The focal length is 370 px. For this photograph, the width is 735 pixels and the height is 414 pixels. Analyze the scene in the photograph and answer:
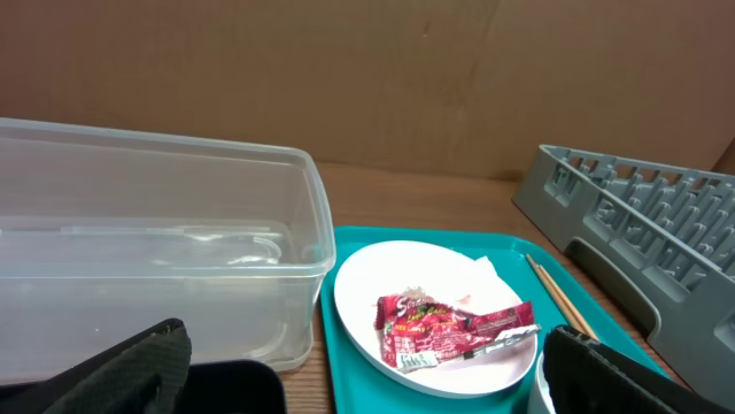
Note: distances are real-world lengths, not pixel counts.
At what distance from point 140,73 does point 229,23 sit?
0.137 m

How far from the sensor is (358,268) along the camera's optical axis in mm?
366

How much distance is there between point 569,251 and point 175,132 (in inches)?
23.16

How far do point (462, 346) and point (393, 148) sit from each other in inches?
15.52

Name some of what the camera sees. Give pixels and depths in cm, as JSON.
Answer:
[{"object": "red snack wrapper", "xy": [453, 329], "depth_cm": 31.4}, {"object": "large plate", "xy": [379, 270], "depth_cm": 37.9}]

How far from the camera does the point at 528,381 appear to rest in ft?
1.006

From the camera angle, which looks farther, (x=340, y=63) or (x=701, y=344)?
(x=340, y=63)

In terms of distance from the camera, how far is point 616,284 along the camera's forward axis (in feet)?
1.442

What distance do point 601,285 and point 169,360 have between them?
511 mm

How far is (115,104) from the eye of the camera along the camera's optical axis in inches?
19.98

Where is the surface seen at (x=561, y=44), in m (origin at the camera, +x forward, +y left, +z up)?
(0.599, -0.312, 0.265)

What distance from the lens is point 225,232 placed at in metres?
0.386

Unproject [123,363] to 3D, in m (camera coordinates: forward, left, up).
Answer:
(0.070, 0.047, -0.030)

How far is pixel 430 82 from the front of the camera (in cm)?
58.6

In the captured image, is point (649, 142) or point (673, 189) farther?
point (649, 142)

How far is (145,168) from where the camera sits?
0.338 meters

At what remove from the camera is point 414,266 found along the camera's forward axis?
0.400 meters

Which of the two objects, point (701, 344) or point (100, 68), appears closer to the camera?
point (701, 344)
